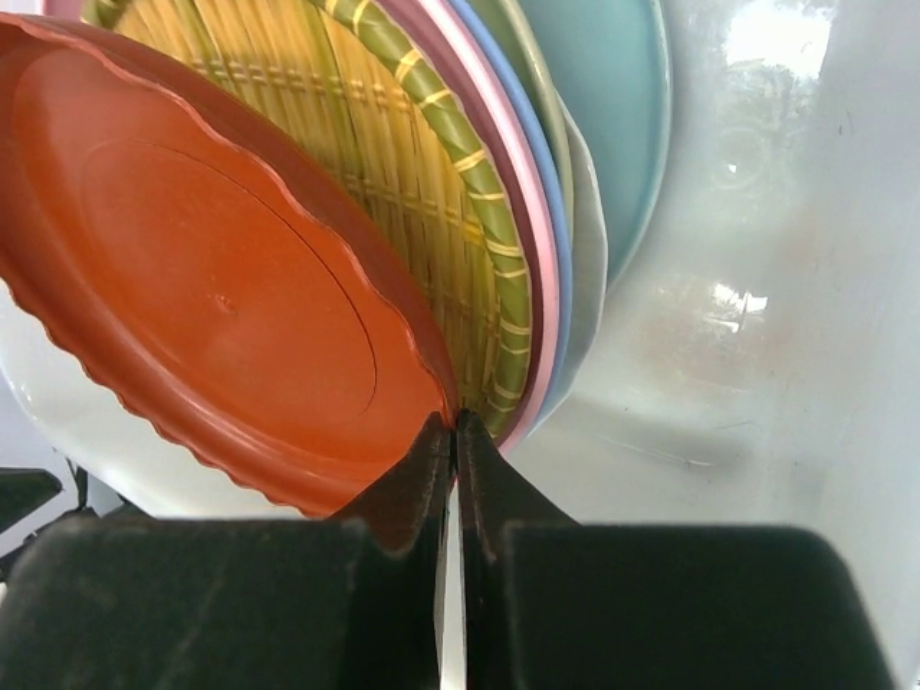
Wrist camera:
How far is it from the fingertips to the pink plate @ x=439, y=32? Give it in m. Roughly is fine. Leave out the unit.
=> 0.09
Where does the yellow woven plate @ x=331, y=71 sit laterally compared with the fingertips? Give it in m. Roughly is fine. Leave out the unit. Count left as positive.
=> +0.03
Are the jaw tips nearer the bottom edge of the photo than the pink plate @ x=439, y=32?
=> yes
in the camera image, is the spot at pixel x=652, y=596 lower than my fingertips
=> yes
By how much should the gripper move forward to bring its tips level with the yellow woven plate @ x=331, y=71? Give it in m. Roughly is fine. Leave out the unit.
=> 0.06
